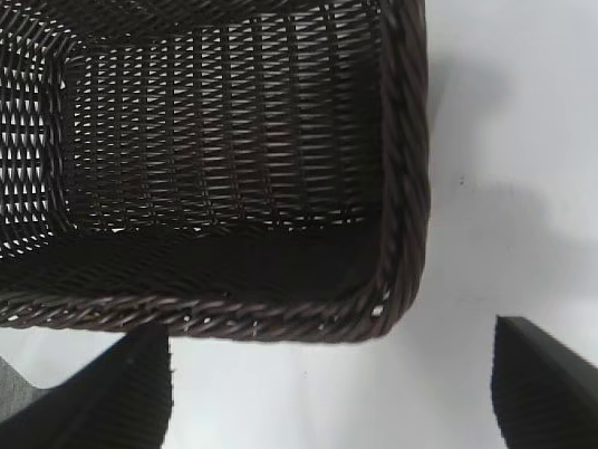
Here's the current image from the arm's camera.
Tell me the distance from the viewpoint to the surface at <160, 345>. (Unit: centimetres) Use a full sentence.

The surface at <160, 345> appears at a camera distance of 11.8 cm.

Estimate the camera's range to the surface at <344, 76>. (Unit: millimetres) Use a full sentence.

Measured from the camera, the surface at <344, 76> is 298 mm away.

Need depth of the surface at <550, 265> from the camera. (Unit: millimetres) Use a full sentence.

The surface at <550, 265> is at a depth of 247 mm.

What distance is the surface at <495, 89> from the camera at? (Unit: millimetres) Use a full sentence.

Relative to the camera, the surface at <495, 89> sits at a depth of 260 mm.

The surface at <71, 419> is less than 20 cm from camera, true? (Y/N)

Y

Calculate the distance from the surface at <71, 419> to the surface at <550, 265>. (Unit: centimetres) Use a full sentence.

The Euclidean distance from the surface at <71, 419> to the surface at <550, 265> measures 21.4 cm.

